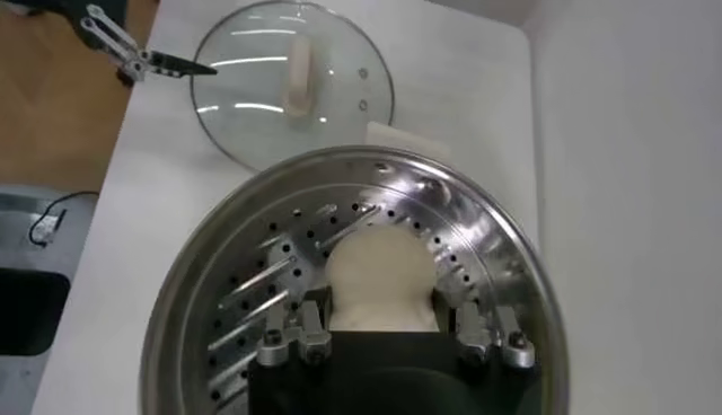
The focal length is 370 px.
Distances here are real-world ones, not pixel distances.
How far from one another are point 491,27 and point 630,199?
380 millimetres

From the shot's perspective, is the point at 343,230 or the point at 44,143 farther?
the point at 44,143

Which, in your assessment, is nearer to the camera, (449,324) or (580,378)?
(449,324)

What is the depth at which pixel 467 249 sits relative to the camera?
13.53 inches

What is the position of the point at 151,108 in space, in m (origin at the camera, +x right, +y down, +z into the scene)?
(-0.278, -0.130, 0.477)

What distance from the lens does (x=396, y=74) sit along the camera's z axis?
56.8 cm

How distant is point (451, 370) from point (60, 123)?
147.0 centimetres

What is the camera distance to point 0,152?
1105 millimetres

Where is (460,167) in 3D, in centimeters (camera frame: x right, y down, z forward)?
(14.3, -6.2, 55.4)

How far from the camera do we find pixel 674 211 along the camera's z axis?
388 mm

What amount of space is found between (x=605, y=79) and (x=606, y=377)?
0.383m

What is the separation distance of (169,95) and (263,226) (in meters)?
0.291

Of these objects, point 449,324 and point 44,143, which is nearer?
point 449,324

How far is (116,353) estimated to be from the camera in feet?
1.309

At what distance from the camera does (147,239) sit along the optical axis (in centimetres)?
43.6

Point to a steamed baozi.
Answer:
(379, 280)

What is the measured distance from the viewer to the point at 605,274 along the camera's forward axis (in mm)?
454

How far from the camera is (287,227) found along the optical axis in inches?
12.82
